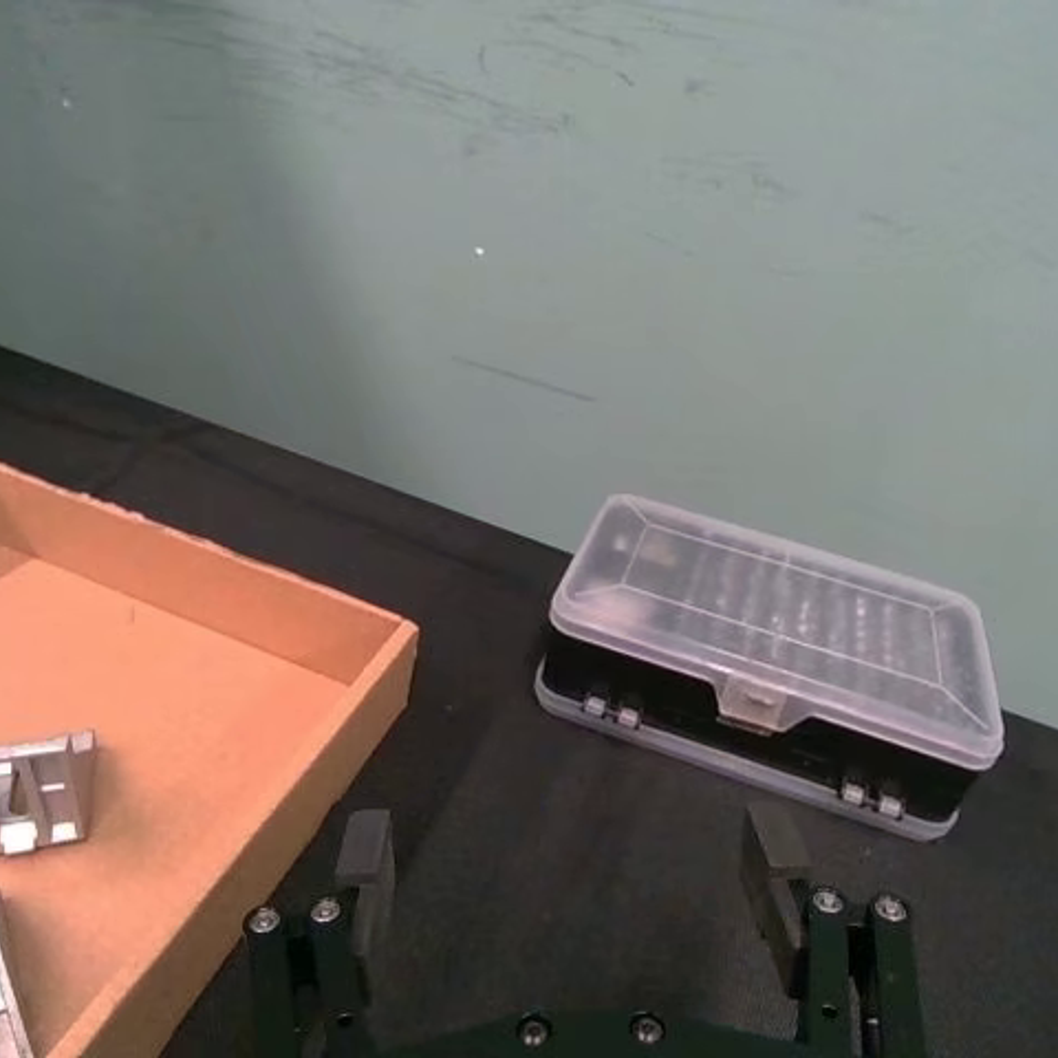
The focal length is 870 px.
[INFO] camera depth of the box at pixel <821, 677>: 0.296 metres.
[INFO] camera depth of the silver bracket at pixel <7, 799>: 0.235 metres.
